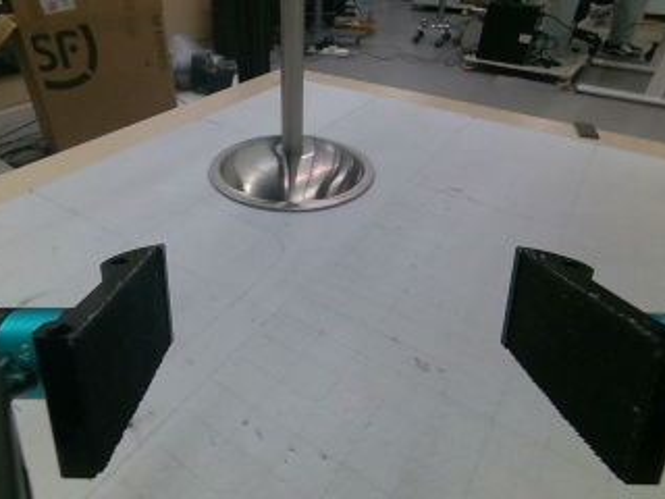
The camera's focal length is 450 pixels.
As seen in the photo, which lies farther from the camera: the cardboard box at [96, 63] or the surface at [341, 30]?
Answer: surface at [341, 30]
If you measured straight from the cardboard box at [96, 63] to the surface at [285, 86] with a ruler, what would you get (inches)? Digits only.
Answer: 64.3
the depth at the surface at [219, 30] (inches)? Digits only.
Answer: 110.5
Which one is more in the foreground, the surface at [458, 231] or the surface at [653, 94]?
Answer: surface at [458, 231]
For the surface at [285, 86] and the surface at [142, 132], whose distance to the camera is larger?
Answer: surface at [142, 132]
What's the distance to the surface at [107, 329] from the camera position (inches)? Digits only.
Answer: 2.9
